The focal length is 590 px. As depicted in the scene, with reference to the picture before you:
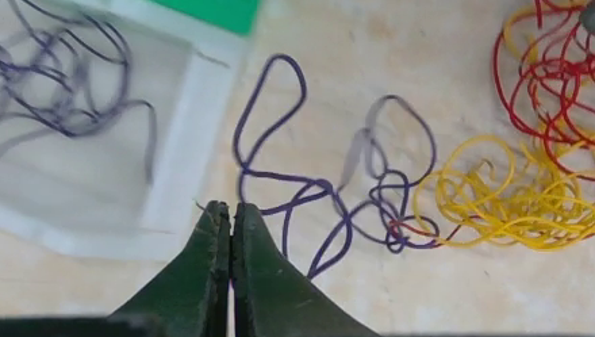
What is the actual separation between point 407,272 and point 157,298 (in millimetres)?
251

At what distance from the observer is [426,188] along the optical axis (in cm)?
31.6

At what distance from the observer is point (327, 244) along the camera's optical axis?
0.324 meters

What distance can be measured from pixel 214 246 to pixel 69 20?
26.3cm

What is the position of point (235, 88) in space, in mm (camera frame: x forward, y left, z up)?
(323, 35, 44)

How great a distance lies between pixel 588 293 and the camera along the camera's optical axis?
312mm

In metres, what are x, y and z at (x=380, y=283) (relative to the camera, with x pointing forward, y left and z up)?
(0.322, -0.043, -0.061)

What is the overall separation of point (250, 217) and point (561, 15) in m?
0.240

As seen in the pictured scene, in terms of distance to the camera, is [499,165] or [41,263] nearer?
[499,165]

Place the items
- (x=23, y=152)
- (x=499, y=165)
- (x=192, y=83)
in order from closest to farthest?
(x=192, y=83)
(x=499, y=165)
(x=23, y=152)

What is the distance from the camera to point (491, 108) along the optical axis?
0.310m

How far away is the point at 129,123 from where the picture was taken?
1.074 ft

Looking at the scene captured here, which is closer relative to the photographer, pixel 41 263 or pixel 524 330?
pixel 524 330

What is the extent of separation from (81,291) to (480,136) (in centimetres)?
24.2

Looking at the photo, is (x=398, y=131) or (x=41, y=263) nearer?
(x=398, y=131)

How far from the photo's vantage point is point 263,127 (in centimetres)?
32.3

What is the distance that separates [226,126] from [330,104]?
0.059m

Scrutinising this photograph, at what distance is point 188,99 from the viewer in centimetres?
28.2

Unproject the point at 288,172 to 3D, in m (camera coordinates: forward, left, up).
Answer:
(0.323, 0.006, -0.002)

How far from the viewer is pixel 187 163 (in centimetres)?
29.1

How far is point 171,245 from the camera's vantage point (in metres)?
0.297

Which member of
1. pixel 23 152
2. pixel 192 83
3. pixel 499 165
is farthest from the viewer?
pixel 23 152
